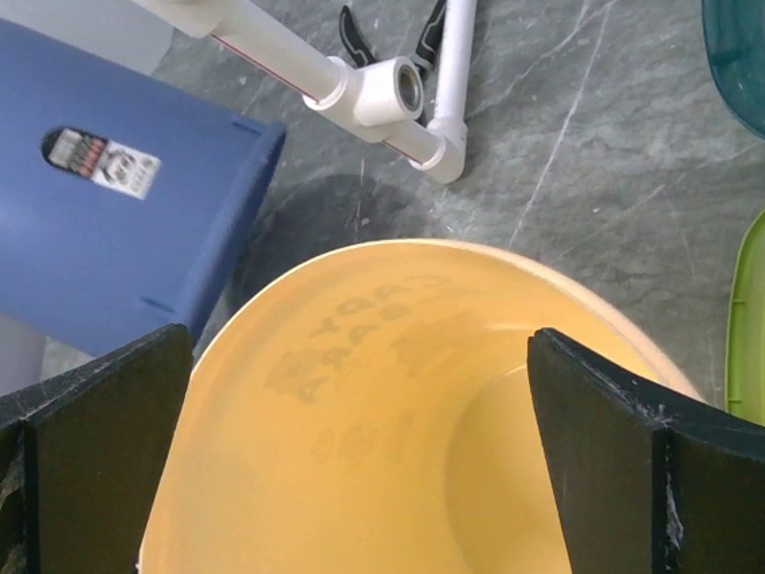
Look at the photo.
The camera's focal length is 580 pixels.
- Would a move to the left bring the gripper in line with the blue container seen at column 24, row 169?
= Yes.
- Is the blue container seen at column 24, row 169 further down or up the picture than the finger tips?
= Up.
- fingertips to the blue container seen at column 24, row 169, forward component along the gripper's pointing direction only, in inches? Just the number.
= 8.0
